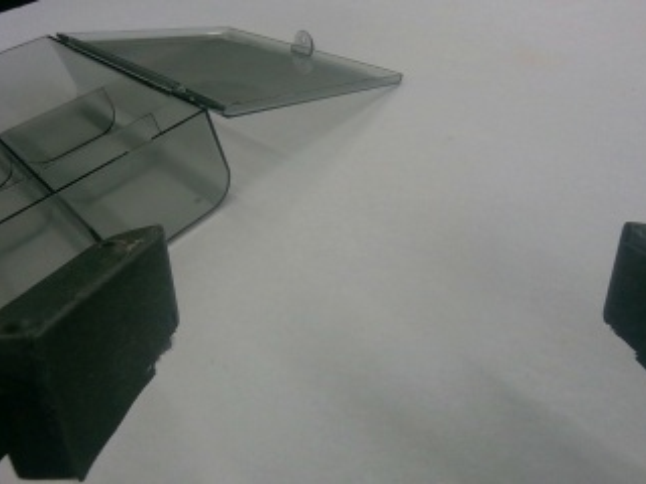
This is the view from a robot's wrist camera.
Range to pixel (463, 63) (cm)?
27 cm, roughly.
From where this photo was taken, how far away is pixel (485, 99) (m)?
Around 0.23 m.
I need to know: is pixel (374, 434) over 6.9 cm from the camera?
yes
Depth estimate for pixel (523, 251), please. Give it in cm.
Approximately 16 cm.
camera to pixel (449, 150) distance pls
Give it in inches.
Somewhere near 8 in.
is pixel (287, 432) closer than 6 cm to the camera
no
